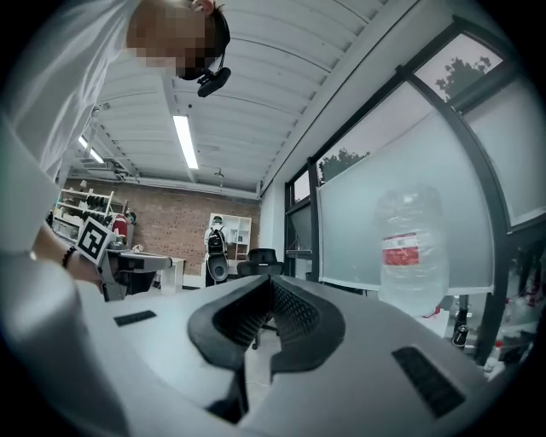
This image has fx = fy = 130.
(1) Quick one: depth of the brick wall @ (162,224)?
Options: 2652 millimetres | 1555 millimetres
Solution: 2652 millimetres
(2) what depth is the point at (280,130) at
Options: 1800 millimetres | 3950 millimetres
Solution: 1800 millimetres
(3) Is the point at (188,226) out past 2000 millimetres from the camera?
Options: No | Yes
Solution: Yes
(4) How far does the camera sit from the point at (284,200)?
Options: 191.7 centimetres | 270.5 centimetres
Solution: 270.5 centimetres
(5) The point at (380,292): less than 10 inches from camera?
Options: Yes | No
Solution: No
